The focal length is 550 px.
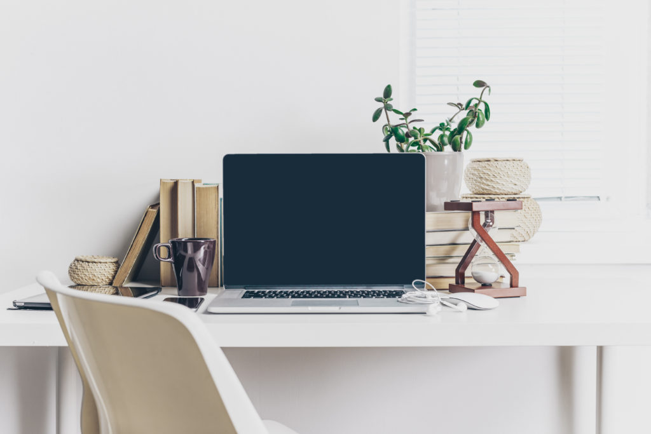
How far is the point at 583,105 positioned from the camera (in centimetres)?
161

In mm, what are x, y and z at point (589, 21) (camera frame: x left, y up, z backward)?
(-765, 567, -1598)

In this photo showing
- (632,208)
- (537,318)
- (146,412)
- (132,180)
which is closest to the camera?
(146,412)

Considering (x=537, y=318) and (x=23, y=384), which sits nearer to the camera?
(x=537, y=318)

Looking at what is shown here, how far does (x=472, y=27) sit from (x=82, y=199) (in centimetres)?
117

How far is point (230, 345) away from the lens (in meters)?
0.87

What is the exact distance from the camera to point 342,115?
1.39m

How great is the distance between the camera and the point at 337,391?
1.49 metres

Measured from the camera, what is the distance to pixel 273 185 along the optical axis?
1.13m

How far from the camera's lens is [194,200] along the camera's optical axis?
3.91 ft

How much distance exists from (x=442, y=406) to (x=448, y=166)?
68cm

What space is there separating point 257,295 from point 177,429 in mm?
487

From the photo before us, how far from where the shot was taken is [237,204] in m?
1.12

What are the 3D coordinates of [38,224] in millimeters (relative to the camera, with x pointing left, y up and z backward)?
(716, -19, -1372)

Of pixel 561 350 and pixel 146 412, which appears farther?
pixel 561 350

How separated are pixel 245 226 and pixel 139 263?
12.4 inches

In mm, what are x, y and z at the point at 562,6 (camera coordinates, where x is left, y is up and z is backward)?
(-684, 608, -1585)

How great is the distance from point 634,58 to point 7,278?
182 centimetres

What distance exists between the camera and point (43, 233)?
1.37m

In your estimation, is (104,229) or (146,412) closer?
(146,412)

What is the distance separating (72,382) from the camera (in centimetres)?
119

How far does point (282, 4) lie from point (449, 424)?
1200 millimetres

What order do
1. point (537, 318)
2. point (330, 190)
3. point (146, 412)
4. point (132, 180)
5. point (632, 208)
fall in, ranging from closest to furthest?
point (146, 412) → point (537, 318) → point (330, 190) → point (132, 180) → point (632, 208)
